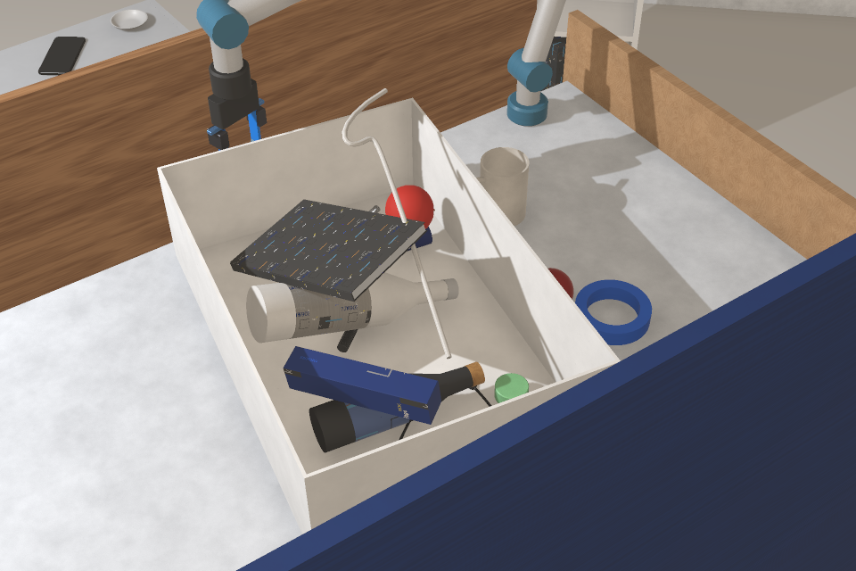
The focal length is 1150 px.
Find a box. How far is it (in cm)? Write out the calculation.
Pixel: (363, 384)
Opposite edges: (284, 365), (440, 404)
Size in the image = √((440 − 284)² + (404 − 365)²) = 161 px
True size ≈ 20.4 cm
Distance from the camera = focal length × true size / size in the image = 1150 × 20.4 / 161 = 145.7 cm
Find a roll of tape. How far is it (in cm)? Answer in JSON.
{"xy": [621, 294], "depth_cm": 166.9}
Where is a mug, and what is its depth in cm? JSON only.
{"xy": [509, 186], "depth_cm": 173.7}
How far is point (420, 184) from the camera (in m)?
1.83
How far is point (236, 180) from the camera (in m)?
1.71
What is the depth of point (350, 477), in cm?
128.0
